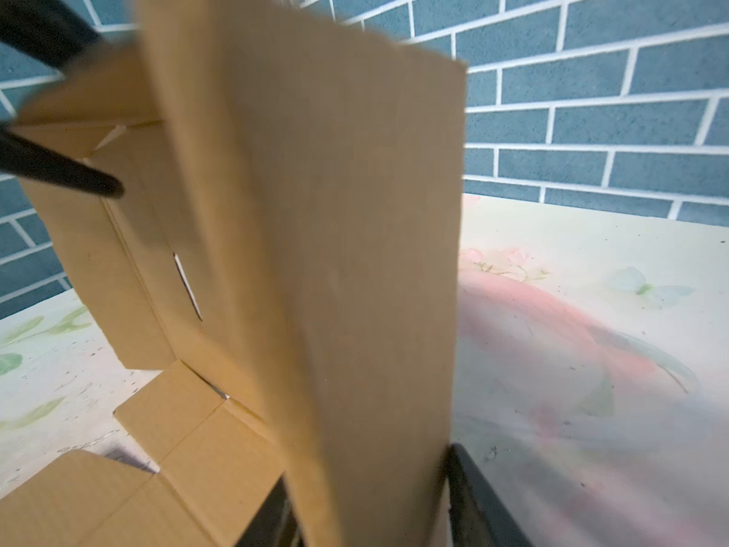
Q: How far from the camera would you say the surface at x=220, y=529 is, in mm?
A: 138 mm
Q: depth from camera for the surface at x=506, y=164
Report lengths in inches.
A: 15.9 in
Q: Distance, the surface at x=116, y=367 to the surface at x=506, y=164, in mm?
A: 466 mm
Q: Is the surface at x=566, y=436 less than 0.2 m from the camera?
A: Yes
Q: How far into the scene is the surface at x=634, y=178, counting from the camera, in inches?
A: 12.2 in
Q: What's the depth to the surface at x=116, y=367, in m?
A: 0.261 m
